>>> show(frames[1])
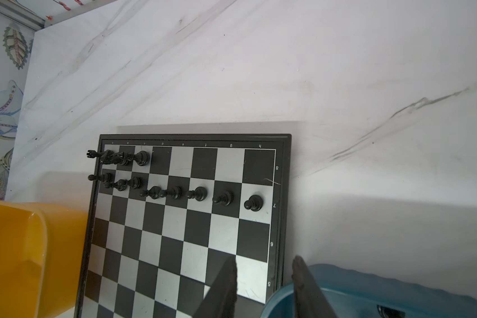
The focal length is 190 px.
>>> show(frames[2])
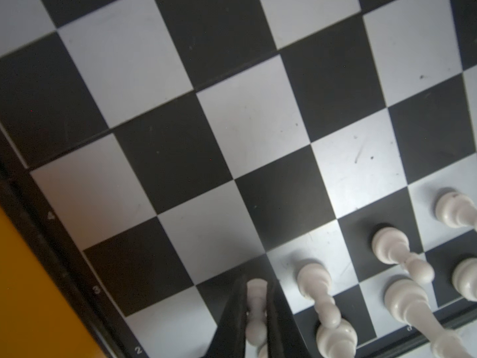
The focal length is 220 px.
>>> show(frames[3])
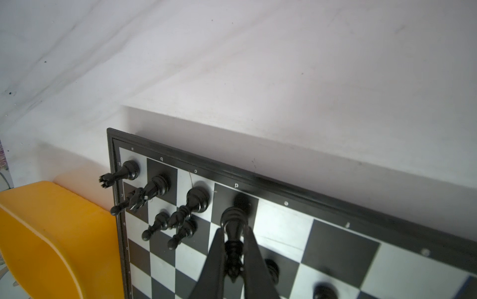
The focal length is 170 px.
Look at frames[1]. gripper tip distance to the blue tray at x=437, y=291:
0.15 m
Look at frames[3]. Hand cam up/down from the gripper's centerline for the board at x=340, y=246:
down
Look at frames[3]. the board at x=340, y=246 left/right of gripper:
right
